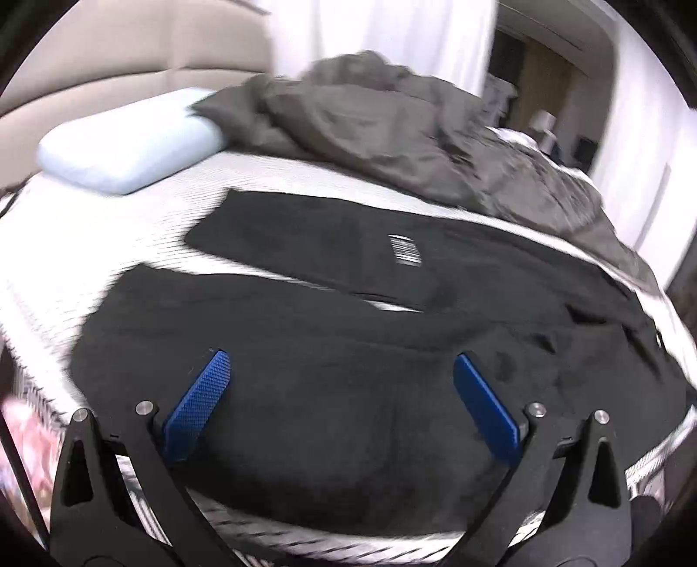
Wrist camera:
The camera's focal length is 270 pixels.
The depth of the point at (453,212) is 21.6 inches.
The estimated depth of the crumpled grey duvet seen at (414,131) from the camera is 22.9 inches.
The camera sees the small white label seen at (405,249) at a depth of 13.5 inches.
The photo places the point at (192,194) at a depth of 15.2 inches.
Between the point at (412,294) and the pale blue pillow seen at (130,144), the more distant from the lens is the pale blue pillow seen at (130,144).
The range from the camera to the point at (413,251) is 13.5 inches.
Seen from the camera, the point at (445,248) lies at a depth of 14.5 inches.
Of the two, the point at (478,411) and the point at (540,201), the one nearest the camera is the point at (478,411).
